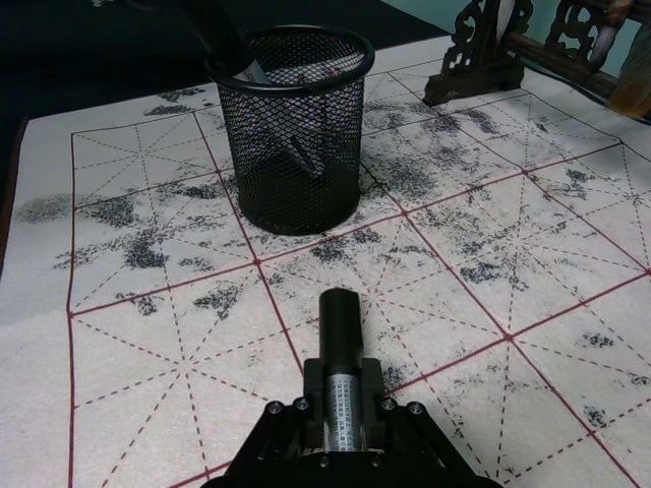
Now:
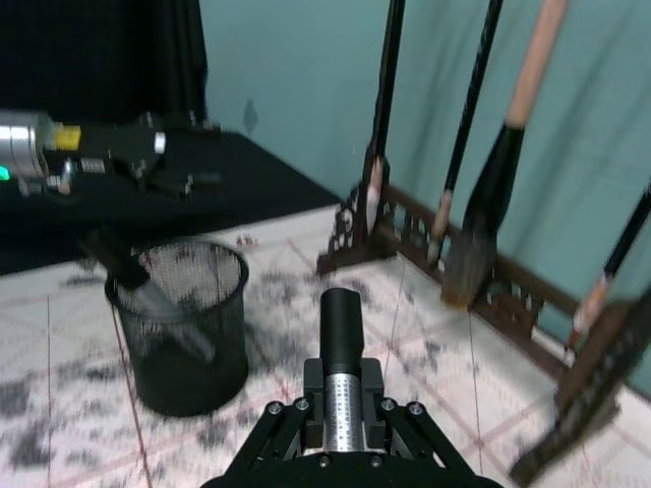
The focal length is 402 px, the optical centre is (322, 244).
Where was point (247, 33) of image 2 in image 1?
out of view
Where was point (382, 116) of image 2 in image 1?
out of view
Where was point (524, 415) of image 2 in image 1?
out of view
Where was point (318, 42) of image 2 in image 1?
out of view
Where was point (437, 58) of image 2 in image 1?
out of view
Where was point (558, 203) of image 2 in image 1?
out of view
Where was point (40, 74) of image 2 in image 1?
out of view
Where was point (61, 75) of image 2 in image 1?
out of view
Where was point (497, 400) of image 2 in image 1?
out of view
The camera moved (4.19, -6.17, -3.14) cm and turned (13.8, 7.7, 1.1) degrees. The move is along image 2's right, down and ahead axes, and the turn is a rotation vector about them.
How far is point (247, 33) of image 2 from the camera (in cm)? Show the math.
Match in image 1: out of view, so can't triangulate
Estimated depth: about 78.1 cm
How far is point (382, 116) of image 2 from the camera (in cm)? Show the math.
Match in image 1: out of view, so can't triangulate
Estimated depth: about 36.5 cm
